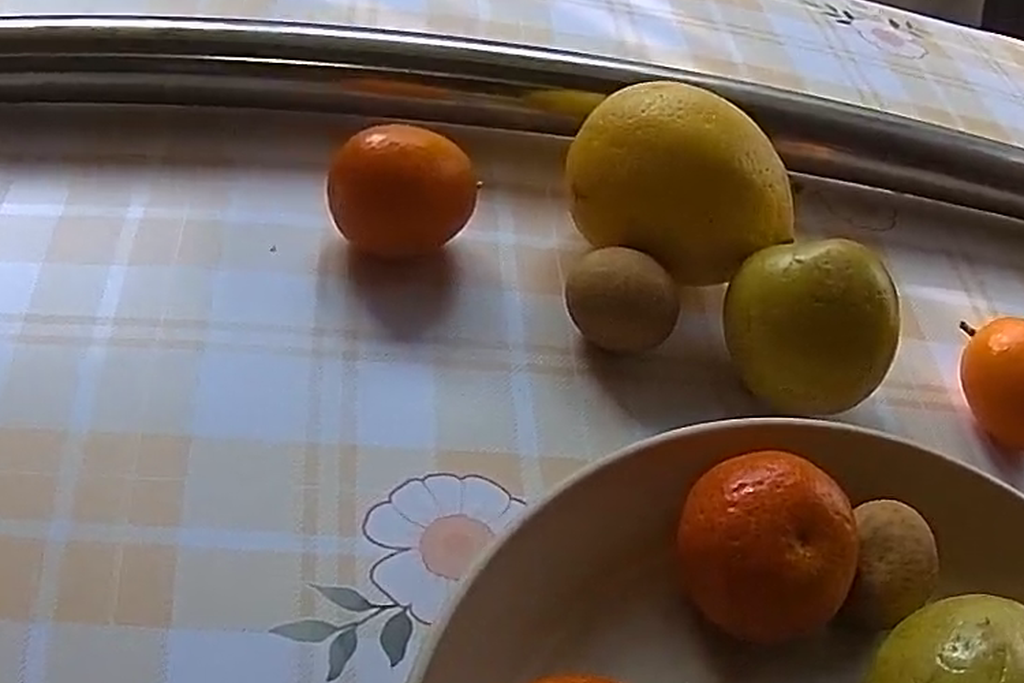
the orange at (768, 544) - width: 38 millimetres
